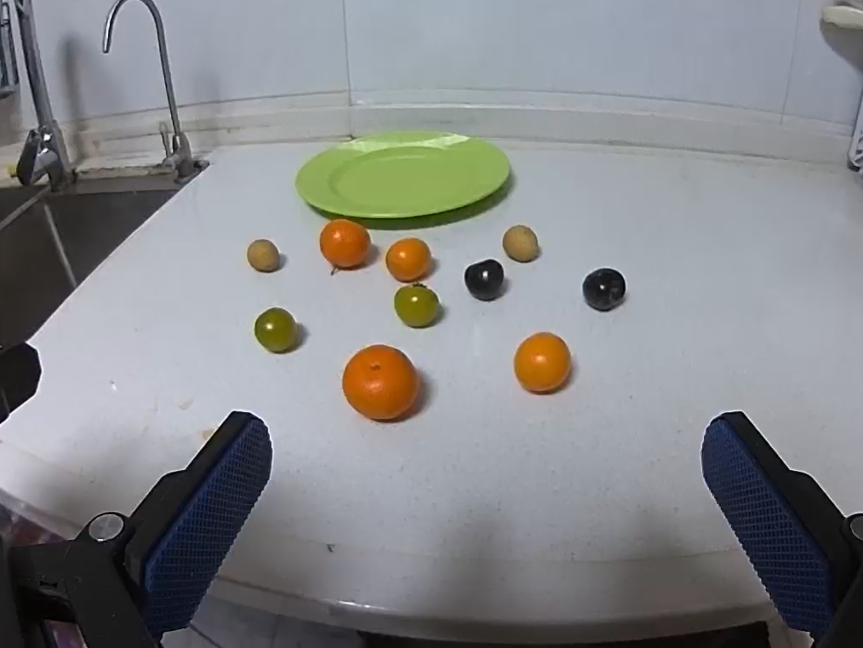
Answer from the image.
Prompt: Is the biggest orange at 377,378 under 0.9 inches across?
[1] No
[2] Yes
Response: 1

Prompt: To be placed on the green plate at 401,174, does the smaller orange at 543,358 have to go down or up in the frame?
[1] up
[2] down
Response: 1

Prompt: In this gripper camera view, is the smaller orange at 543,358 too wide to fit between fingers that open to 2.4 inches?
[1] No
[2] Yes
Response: 1

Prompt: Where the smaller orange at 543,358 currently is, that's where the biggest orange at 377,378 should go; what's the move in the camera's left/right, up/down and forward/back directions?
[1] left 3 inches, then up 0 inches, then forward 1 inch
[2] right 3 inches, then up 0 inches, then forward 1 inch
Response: 2

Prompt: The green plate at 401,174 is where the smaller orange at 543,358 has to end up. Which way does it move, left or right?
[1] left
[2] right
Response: 1

